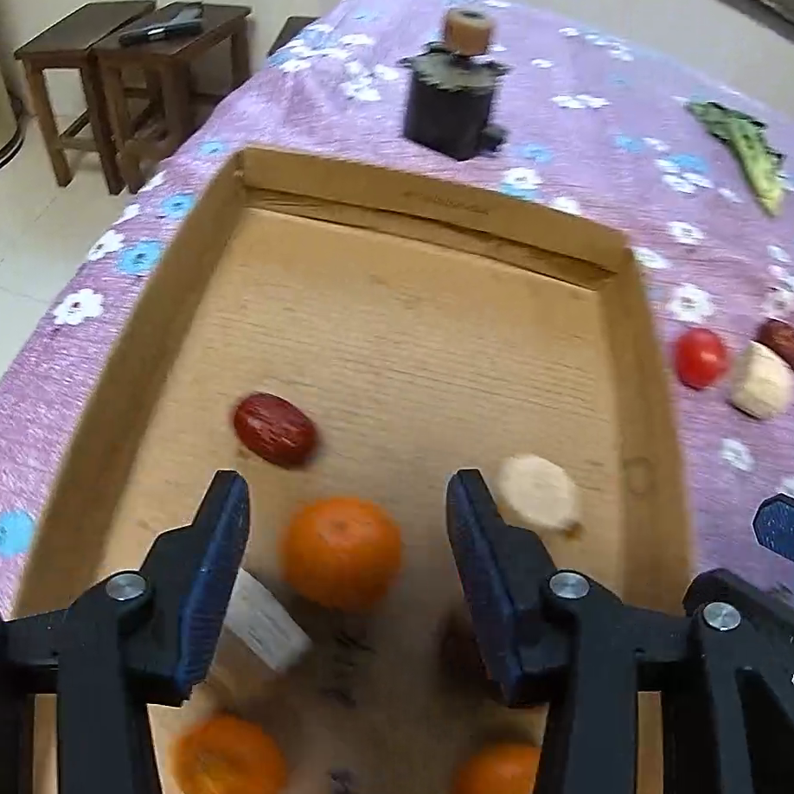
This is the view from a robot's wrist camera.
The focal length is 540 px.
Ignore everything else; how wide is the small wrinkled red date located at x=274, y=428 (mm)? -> 21
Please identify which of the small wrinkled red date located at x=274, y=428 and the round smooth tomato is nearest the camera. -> small wrinkled red date
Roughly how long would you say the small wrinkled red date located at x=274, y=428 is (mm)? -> 31
